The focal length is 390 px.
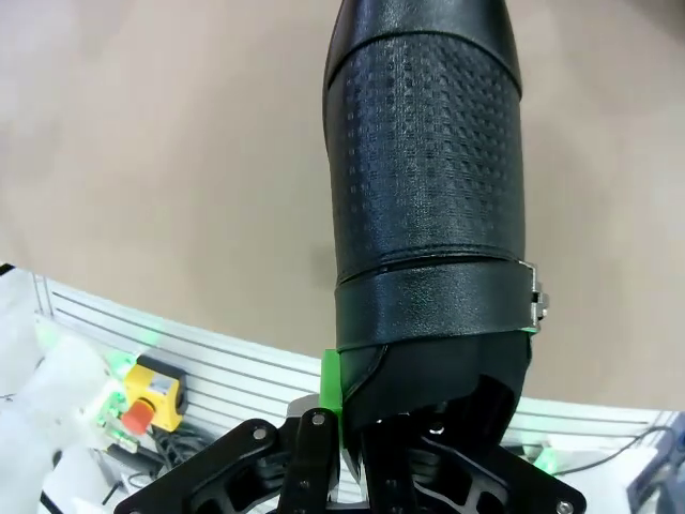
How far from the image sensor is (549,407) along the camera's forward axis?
0.429m

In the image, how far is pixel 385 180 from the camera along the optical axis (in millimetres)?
105

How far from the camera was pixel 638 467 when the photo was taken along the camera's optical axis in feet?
1.465

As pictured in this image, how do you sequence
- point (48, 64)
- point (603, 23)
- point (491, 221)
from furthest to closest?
point (48, 64) > point (603, 23) > point (491, 221)

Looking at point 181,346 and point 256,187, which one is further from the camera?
point 181,346

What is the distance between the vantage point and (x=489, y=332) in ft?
0.325

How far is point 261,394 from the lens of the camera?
48.9 centimetres

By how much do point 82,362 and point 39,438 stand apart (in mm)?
142

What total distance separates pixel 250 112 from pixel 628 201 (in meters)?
0.238

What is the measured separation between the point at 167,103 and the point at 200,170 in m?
0.050

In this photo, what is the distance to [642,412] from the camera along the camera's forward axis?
0.415 metres

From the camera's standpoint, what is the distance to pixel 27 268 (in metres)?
0.294

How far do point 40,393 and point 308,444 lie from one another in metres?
0.533

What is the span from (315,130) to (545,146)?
132mm

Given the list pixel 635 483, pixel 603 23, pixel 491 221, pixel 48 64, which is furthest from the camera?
pixel 635 483

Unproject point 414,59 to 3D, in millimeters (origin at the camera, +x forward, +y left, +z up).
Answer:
(101, -21, 60)

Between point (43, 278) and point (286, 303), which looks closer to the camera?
point (286, 303)

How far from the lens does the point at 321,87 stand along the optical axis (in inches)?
7.82

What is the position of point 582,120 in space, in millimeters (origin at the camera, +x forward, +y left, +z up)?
(181, -137, 83)

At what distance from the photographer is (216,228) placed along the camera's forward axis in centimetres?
24.4

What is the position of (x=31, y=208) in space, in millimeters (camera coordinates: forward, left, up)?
(263, 278, 51)

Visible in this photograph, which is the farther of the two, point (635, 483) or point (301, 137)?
point (635, 483)
